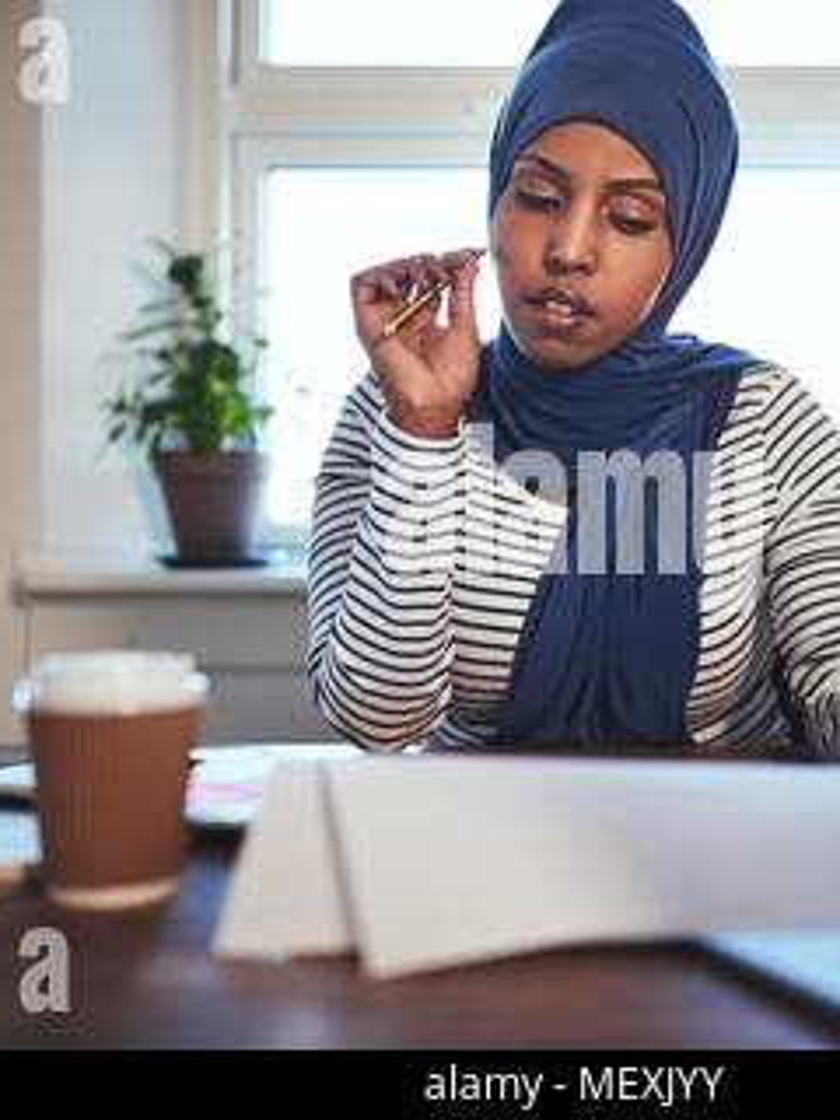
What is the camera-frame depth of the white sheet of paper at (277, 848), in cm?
45.0
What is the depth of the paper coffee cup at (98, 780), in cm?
50.5
